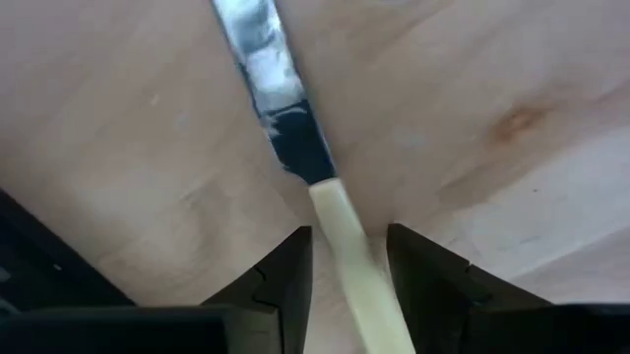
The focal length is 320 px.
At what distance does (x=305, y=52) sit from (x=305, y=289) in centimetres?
6.8

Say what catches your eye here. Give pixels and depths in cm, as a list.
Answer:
- cream-handled knife (335, 212): 11.4 cm

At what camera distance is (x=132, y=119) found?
107 mm

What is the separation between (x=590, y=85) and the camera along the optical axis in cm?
9.1

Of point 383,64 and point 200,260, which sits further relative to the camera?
point 200,260

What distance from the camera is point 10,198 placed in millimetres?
124

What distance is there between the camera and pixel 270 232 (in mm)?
122

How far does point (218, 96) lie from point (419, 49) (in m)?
0.063

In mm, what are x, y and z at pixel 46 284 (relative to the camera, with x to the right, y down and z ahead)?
(-107, 41, 125)

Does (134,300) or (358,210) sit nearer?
(358,210)

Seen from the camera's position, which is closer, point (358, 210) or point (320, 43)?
point (320, 43)

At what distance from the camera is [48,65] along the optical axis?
0.102 meters

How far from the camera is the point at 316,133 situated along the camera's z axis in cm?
10.2

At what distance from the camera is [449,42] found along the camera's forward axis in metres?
0.089

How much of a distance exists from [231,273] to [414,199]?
0.261ft

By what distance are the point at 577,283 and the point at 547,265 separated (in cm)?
1.5

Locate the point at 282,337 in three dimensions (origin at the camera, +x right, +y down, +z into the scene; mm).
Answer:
(-7, 30, 60)

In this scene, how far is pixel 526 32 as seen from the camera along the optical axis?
0.087 metres
